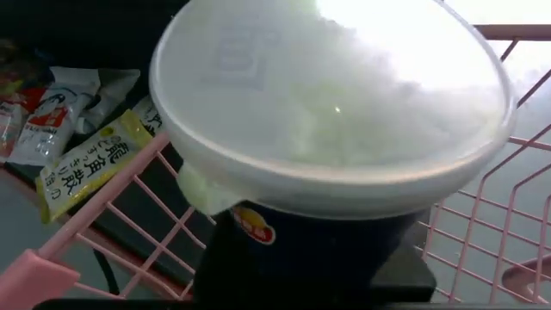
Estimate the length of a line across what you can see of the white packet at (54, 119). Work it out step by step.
Physical size ≈ 21.0 cm
Edges: (34, 164), (78, 69)
Apparent size = √((78 - 34)² + (164 - 69)²) = 105 px
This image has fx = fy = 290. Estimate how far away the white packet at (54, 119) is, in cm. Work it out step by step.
Distance from the camera = focal length · physical size / apparent size = 290 · 21.0 / 105 = 58.0 cm
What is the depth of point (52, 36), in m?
0.70
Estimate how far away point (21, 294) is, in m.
0.13
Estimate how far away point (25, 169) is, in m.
0.52
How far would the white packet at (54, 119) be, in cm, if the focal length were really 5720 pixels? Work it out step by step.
Distance from the camera = focal length · physical size / apparent size = 5720 · 21.0 / 105 = 1144.0 cm
